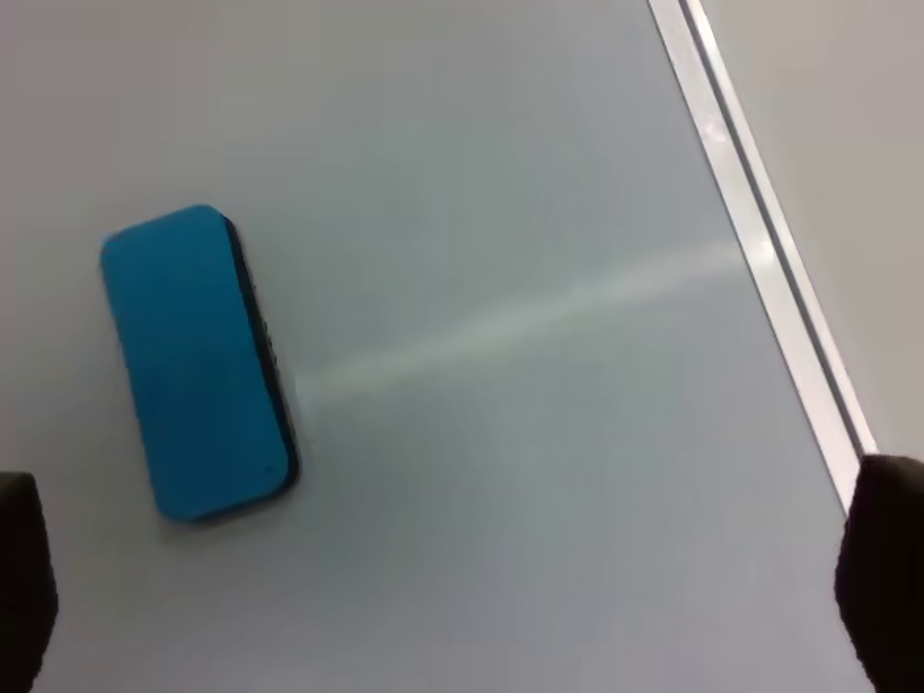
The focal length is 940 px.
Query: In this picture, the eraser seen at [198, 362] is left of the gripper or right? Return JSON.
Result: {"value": "left"}
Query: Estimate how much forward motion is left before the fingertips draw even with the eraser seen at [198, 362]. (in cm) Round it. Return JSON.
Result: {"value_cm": 24}
